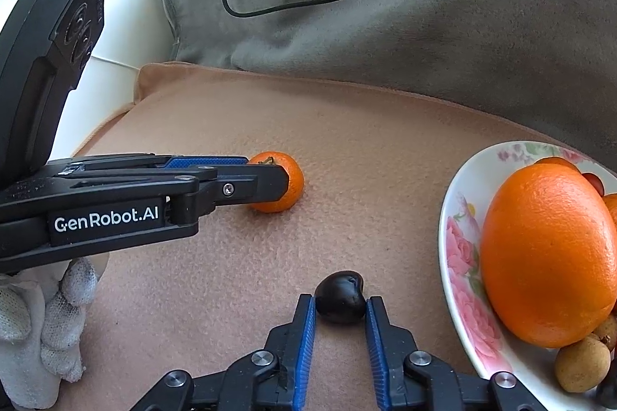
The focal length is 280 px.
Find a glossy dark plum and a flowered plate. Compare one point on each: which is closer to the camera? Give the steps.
Glossy dark plum: pixel (338, 295), depth ≈ 11.8 cm
Flowered plate: pixel (492, 348), depth ≈ 8.9 cm
Comparison: 8.9 < 11.8
Closer to the camera: flowered plate
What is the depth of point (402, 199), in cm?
16.4
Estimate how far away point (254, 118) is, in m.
0.23
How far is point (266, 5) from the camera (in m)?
0.20
